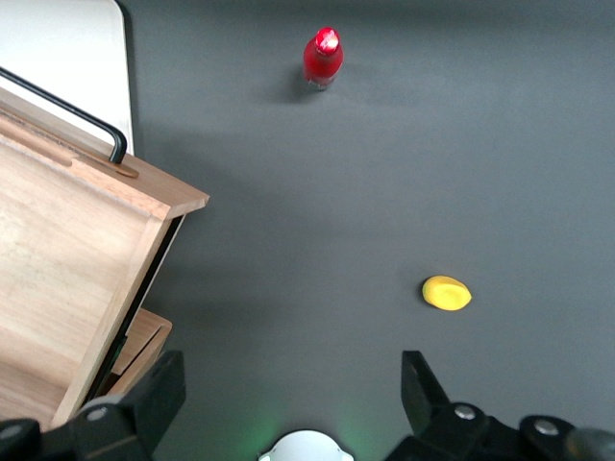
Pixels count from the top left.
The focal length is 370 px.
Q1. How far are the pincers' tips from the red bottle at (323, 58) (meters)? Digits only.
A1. 0.390

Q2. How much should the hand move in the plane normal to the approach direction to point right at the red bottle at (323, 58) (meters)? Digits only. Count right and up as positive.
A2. (0.022, 0.222)

